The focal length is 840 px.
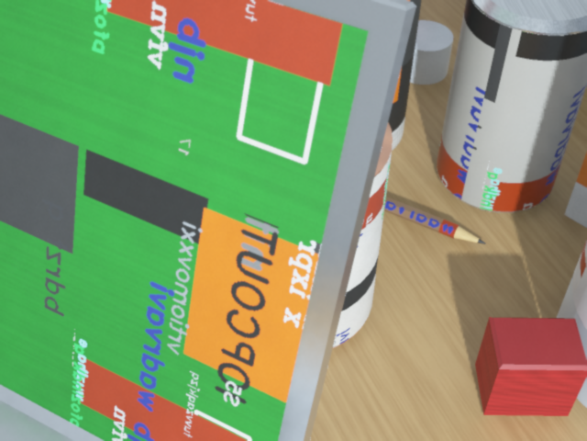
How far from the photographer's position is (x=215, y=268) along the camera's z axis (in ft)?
0.915

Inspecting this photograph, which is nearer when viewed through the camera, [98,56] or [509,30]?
[98,56]

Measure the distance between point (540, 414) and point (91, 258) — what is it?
0.679 ft

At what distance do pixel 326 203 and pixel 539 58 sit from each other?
0.588 feet

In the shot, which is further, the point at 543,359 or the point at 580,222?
the point at 580,222

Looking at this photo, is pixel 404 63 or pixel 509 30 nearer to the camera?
pixel 509 30

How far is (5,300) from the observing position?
0.334m

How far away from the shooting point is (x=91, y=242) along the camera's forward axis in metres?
0.300

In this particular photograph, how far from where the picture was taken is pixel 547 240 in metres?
0.445

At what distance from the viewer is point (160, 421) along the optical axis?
0.319 m

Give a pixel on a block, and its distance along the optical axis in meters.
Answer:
(530, 367), 0.344 meters

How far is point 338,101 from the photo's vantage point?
23.6 cm

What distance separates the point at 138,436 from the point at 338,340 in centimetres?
10.6

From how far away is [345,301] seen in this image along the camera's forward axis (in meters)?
0.369

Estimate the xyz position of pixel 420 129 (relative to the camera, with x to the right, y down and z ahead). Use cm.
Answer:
(7.7, -5.5, 50.7)

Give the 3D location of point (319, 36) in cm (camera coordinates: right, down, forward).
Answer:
(0.7, -5.1, 23.1)

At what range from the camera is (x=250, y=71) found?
245mm

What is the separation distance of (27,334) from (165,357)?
6.8 centimetres
